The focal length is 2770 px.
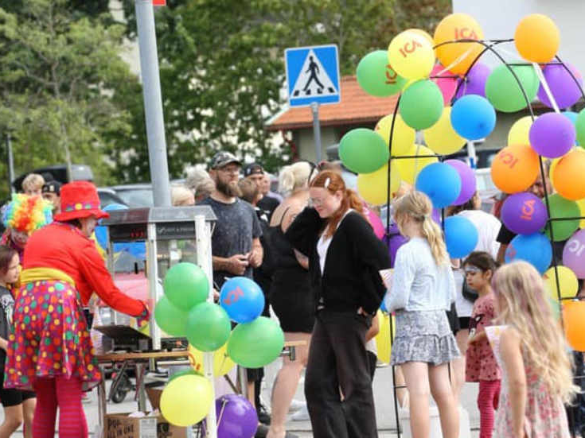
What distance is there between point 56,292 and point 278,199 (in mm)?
9814

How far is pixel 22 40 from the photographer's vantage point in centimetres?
5989

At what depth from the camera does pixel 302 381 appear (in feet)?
88.1

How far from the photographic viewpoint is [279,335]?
16615 mm

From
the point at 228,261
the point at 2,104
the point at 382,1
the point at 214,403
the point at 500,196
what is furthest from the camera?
the point at 382,1

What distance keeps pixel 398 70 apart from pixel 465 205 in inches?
138

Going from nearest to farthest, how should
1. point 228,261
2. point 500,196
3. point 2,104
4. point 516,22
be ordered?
point 228,261 < point 500,196 < point 516,22 < point 2,104

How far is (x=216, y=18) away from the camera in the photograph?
252ft

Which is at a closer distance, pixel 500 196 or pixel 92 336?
pixel 92 336

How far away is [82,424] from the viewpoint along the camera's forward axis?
1701 cm

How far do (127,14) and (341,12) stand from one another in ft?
40.9

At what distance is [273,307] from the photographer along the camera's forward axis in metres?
19.8

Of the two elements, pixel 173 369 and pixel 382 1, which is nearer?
pixel 173 369

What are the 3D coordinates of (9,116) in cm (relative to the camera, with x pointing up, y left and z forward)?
(223, 616, 6034)

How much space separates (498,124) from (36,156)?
13.9m

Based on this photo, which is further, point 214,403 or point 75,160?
point 75,160

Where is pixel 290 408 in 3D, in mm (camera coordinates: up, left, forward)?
(-1600, 13, 23430)

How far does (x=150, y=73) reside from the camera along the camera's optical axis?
17.5 m

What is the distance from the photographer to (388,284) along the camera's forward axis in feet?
59.5

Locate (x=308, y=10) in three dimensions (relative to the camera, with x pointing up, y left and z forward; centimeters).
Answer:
(560, -43, 7441)

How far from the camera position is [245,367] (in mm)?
17715

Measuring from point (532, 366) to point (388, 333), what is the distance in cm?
571

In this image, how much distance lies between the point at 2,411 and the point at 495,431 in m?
13.7
